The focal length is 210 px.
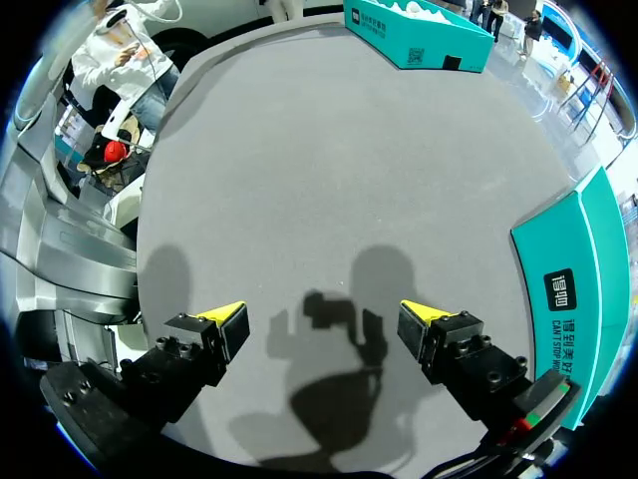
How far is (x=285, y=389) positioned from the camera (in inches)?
7.83

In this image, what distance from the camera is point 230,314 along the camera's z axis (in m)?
0.086

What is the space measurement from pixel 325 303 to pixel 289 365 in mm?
89

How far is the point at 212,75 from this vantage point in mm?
436

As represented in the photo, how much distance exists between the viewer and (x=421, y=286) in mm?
222

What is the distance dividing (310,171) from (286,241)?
4.07 inches

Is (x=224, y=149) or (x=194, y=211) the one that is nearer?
(x=194, y=211)

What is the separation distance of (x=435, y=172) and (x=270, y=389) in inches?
14.35

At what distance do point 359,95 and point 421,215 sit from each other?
9.76 inches

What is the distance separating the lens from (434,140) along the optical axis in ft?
0.924

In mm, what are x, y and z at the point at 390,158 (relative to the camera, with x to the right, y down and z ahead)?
(94, -102, 278)

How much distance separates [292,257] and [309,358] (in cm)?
12.3

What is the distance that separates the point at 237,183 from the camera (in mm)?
293

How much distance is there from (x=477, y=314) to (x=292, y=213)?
276 millimetres

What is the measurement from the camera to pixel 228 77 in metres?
0.412

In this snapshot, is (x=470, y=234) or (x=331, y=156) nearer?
(x=470, y=234)

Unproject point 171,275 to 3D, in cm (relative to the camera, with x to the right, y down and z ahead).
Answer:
(-23.4, 7.1, 25.9)

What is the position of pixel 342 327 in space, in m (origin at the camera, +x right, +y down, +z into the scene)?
(0.021, 0.110, 0.219)

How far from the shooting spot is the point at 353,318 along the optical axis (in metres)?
0.220

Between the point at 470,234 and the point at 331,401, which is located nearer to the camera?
the point at 331,401

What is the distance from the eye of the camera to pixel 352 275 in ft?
0.773
